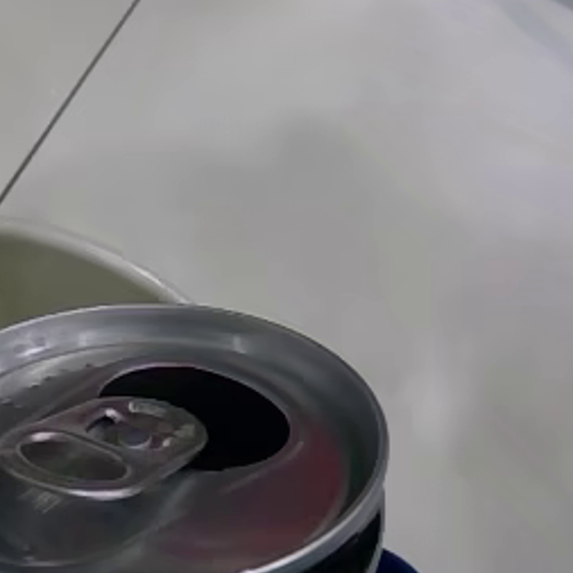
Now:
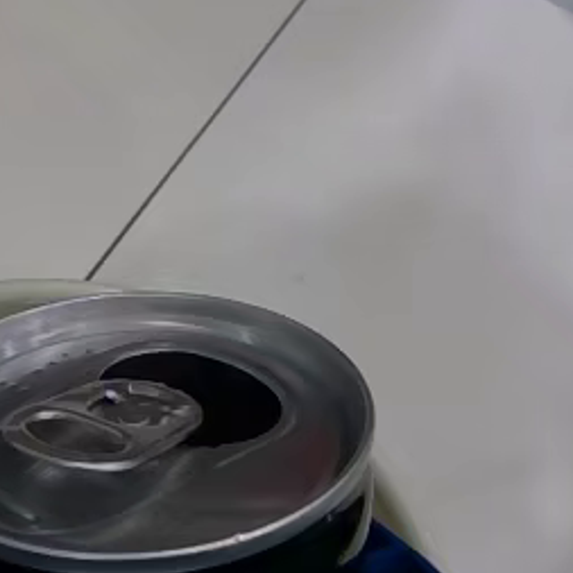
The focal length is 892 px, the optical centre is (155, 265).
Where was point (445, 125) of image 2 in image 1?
[319, 53]
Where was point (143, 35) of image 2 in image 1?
out of view
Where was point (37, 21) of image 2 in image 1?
out of view
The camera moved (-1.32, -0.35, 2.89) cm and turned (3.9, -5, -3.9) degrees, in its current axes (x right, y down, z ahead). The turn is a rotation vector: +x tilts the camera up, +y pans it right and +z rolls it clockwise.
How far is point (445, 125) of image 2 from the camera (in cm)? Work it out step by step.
Match in image 1: (319, 53)
Lens distortion: small
With the camera's turn undone = (319, 53) rotated by (-3.9, 5, 3.9) degrees = (410, 127)
Shift in x = 410 - 445 = -35 px
Pixels from centre = 410 - 155 = 255 px
Depth = (focal length * move right - pixels from centre * move ahead) / shift = (892 * (-1.32) - 255 * 2.89) / (-35) = (-1177.44 - 736.95) / (-35) = -1914.39 / (-35) = 54.7 cm
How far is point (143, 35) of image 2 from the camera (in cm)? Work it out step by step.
Match in image 1: out of view, so can't triangulate
Depth by eye ≈ 55.8 cm
